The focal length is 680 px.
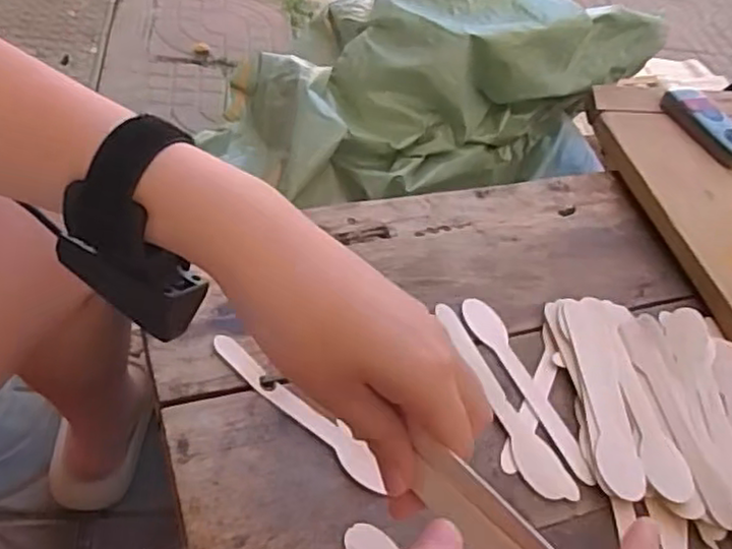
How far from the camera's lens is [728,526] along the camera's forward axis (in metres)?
0.428

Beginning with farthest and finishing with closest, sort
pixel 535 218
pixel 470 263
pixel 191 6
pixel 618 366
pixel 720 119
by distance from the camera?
pixel 191 6
pixel 720 119
pixel 535 218
pixel 470 263
pixel 618 366

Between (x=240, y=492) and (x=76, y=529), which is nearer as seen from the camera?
(x=240, y=492)

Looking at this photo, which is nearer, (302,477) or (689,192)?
(302,477)

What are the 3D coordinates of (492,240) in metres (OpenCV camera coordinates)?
(0.109, -0.029, 0.597)

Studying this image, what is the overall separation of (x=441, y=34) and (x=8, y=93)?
47.5cm

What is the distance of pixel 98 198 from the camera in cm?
27.4

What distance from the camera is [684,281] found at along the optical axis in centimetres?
59.9

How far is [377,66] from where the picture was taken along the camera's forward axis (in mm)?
680

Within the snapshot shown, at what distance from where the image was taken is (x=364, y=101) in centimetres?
70.6

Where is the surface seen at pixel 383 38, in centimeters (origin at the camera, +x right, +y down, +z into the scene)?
(1.8, -24.2, 70.2)

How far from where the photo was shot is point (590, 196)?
66.5cm

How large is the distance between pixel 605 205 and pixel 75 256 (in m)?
0.500

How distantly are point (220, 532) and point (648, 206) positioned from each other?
18.74 inches

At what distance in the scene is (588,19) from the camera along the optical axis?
2.376 feet

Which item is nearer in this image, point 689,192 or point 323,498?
point 323,498

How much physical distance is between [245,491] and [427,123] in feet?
1.493

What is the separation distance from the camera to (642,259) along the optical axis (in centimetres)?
61.3

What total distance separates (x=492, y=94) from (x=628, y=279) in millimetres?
269

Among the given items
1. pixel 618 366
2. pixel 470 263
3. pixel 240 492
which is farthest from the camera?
pixel 470 263

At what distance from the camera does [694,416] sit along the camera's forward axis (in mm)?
483

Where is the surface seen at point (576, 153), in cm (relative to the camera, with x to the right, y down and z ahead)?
(25.3, -14.6, 84.0)

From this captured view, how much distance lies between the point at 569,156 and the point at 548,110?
0.060m
